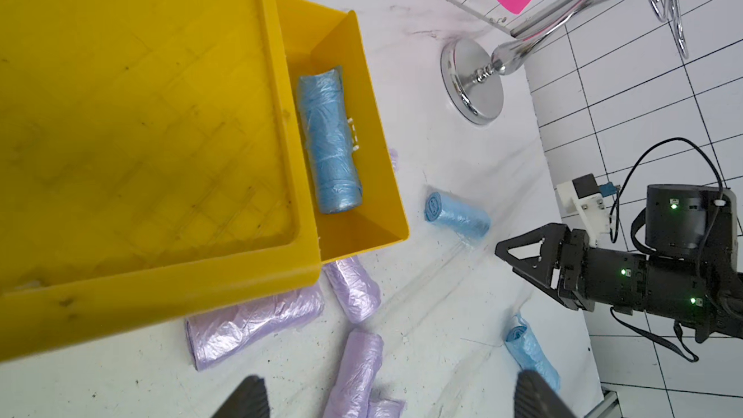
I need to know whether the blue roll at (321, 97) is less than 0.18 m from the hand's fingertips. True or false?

false

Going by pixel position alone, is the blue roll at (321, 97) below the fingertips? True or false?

false

